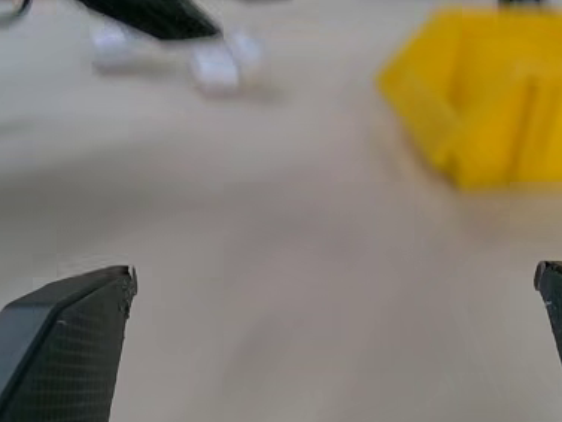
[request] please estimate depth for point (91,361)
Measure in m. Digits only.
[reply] 0.082
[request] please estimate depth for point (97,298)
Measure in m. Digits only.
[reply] 0.087
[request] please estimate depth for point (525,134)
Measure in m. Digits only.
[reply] 0.324
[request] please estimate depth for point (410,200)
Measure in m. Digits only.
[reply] 0.339
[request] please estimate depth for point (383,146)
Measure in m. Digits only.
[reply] 0.397
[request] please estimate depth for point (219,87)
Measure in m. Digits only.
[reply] 0.455
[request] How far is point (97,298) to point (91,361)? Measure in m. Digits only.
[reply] 0.010
